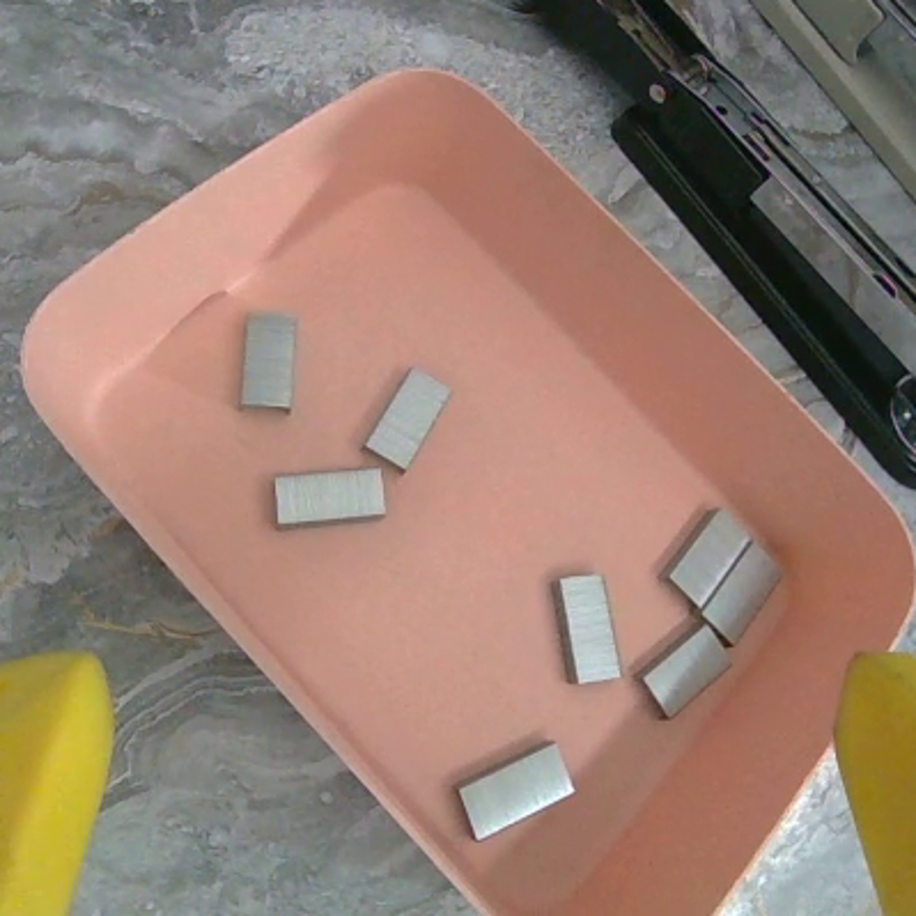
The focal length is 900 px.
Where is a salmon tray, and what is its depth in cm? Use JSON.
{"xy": [474, 274], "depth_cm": 25.6}
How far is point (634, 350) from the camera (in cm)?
24.4
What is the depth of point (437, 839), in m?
0.202
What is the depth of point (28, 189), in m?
0.235
